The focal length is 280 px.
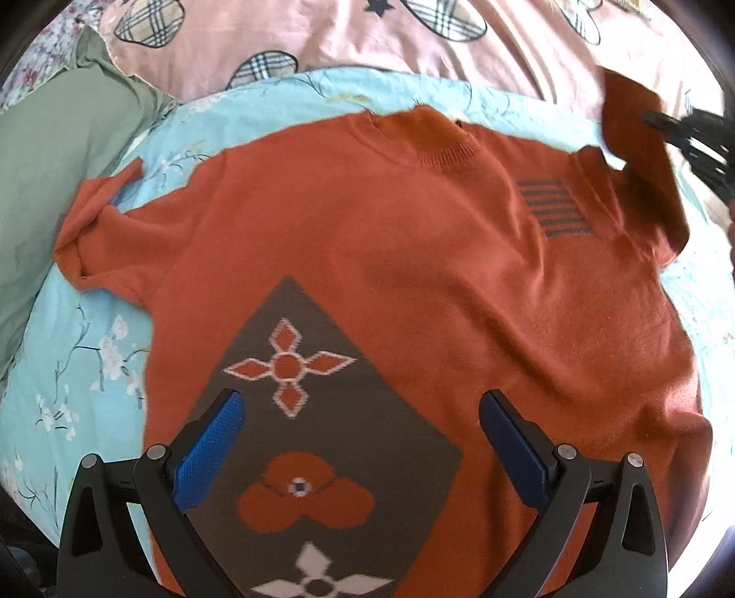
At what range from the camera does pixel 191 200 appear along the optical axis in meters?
0.229

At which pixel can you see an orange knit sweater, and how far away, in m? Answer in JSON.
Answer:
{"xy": [391, 257], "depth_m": 0.195}

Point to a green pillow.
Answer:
[50, 175]

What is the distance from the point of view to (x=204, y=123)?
1.005 feet

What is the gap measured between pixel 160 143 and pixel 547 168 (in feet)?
1.802

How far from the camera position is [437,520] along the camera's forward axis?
0.374ft

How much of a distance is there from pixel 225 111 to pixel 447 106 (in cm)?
33.3

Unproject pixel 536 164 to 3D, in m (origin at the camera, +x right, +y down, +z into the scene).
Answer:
(0.217, -0.179, 0.268)

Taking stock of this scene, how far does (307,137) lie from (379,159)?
86 millimetres

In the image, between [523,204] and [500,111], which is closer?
[523,204]

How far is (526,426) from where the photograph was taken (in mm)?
76

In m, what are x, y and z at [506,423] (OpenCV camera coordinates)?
(0.049, 0.039, 0.082)

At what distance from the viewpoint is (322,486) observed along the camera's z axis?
12.4 centimetres

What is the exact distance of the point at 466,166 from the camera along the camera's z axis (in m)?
0.253

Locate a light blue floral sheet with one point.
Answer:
(69, 368)

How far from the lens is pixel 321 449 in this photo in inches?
5.30

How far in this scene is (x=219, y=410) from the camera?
0.088m

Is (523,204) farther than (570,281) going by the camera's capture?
Yes

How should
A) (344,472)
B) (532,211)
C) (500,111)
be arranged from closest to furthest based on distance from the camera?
(344,472) → (532,211) → (500,111)

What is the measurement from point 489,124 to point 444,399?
1.266 ft
